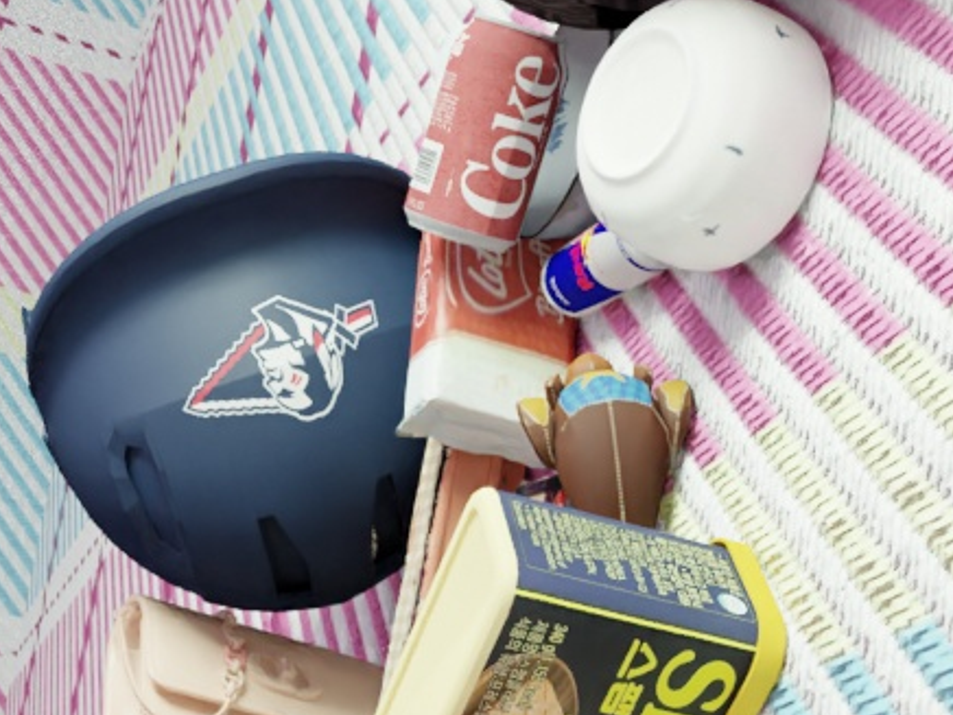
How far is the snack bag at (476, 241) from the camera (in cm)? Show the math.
Edges: (493, 20), (482, 456)
Actual size ~ 21.0 cm
Size in the image = sqrt((493 - 482)**2 + (456 - 20)**2) = 436 px
Focal length ~ 2010 px
Distance = focal length * actual size / size in the image = 2010 * 21.0 / 436 = 96.8 cm
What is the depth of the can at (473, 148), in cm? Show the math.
Edges: (517, 25), (454, 242)
Actual size ~ 10.1 cm
Size in the image = sqrt((517 - 454)**2 + (242 - 25)**2) = 226 px
Distance = focal length * actual size / size in the image = 2010 * 10.1 / 226 = 89.8 cm
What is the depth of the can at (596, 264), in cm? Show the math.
Edges: (542, 293), (666, 268)
Actual size ~ 5.5 cm
Size in the image = sqrt((666 - 542)**2 + (293 - 268)**2) = 126 px
Distance = focal length * actual size / size in the image = 2010 * 5.5 / 126 = 87.7 cm
